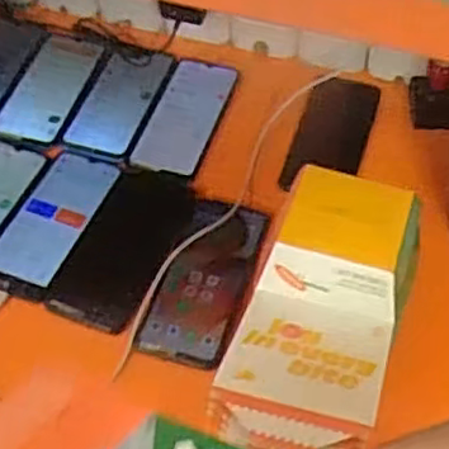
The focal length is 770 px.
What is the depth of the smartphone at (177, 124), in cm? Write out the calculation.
Edges: (210, 63), (158, 170)
Physical size across the view ≈ 12.9 cm
Size in pixels = √((210 - 158)² + (170 - 63)²) = 119 px
Depth = focal length · physical size / size in pixels = 770 · 12.9 / 119 = 83.5 cm
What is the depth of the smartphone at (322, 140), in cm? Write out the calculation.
Edges: (325, 82), (289, 189)
Physical size across the view ≈ 12.4 cm
Size in pixels = √((325 - 289)² + (189 - 82)²) = 113 px
Depth = focal length · physical size / size in pixels = 770 · 12.4 / 113 = 84.5 cm
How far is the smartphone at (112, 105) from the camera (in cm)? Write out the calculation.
Edges: (155, 55), (102, 154)
Physical size across the view ≈ 12.3 cm
Size in pixels = √((155 - 102)² + (154 - 55)²) = 112 px
Depth = focal length · physical size / size in pixels = 770 · 12.3 / 112 = 84.6 cm
